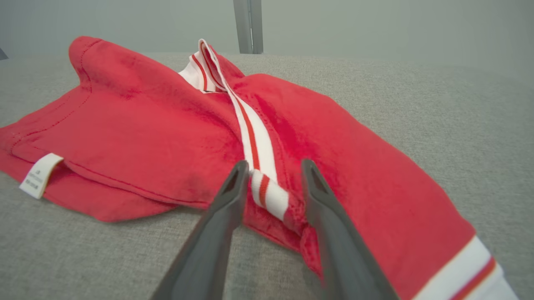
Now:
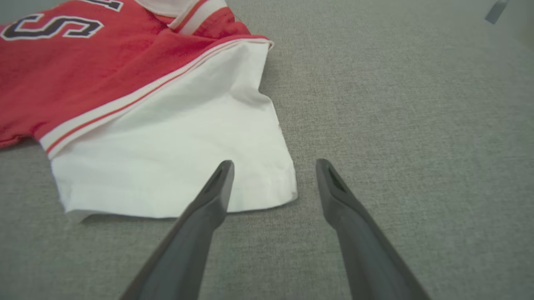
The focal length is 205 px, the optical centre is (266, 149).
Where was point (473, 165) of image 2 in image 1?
out of view
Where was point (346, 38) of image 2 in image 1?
[475, 195]
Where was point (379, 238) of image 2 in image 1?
on the gripper
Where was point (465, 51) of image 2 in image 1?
out of view
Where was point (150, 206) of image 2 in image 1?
out of view
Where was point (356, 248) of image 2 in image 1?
on the gripper
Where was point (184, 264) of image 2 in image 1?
on the gripper
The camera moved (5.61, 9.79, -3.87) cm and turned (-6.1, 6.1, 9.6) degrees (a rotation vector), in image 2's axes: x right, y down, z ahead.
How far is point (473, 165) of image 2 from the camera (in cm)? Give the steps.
Match in image 1: out of view, so can't triangulate
Depth ≈ 12.1 cm
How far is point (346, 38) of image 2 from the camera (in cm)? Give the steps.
Match in image 1: (475, 195)
Lens distortion: too large to triangulate
Depth ≈ 19.2 cm
